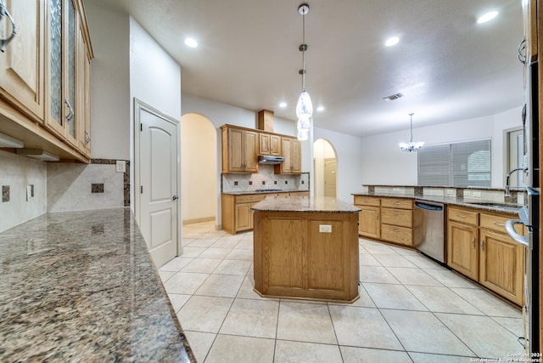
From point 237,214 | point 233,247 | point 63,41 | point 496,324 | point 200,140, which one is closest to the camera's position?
point 63,41

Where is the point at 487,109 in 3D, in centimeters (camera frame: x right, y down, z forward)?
(516, -172, 492)

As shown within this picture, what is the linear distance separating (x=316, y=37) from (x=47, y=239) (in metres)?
2.97

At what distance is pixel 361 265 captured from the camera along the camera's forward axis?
9.05 feet

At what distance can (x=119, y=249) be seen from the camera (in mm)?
840

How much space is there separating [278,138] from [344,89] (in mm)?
1879

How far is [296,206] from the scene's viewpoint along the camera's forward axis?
7.01ft

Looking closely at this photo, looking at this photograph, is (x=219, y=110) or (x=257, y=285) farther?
(x=219, y=110)

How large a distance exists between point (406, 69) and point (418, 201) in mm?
2054

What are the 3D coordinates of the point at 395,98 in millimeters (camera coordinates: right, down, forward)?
(2605, -1743, 4316)

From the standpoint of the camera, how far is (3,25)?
1.89ft

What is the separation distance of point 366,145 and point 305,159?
3.45 m

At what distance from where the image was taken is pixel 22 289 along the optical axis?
1.70 feet

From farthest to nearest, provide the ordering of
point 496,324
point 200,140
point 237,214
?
1. point 200,140
2. point 237,214
3. point 496,324

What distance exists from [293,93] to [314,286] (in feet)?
11.4

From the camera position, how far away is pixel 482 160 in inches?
216

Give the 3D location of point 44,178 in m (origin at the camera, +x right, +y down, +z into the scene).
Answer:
(-1.90, -0.02, 1.72)

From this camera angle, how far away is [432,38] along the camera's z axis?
2.48 meters

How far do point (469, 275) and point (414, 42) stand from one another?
2804 millimetres

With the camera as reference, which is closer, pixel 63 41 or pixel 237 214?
pixel 63 41

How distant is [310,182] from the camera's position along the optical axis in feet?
19.7

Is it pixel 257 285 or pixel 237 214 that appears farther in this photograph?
pixel 237 214

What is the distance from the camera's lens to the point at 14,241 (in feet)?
3.18
